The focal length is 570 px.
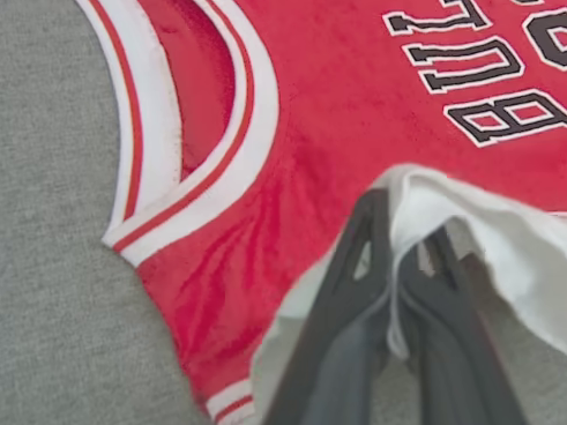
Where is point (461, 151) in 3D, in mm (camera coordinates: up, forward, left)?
(27, 240, -78)

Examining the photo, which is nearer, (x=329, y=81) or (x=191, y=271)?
(x=191, y=271)

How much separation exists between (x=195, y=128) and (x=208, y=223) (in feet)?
0.141

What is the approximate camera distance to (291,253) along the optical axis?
0.693 feet

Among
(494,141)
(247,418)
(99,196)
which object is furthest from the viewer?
(494,141)

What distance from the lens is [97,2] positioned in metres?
0.254

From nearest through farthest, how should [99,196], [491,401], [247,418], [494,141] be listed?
[491,401] → [247,418] → [99,196] → [494,141]

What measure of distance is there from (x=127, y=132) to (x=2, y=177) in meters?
0.045

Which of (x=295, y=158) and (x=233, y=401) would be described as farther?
(x=295, y=158)

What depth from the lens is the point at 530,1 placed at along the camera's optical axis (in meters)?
0.290

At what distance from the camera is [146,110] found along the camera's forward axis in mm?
234

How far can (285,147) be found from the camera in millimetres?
231

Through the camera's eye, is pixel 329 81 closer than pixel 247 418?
No

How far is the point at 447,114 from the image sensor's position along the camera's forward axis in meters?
0.248

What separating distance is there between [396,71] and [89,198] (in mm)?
140

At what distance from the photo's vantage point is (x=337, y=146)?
0.757ft

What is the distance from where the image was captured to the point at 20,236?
8.33 inches

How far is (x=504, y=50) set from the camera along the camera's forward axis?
0.270 metres

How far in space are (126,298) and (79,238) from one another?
0.091ft

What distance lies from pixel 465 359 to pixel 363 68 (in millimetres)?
202

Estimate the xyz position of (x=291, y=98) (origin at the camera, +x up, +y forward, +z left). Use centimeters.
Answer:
(4.9, 24.0, -0.4)

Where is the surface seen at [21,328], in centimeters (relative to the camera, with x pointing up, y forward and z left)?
(-3.7, 20.1, 8.4)

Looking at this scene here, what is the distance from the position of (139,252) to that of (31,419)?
60 millimetres
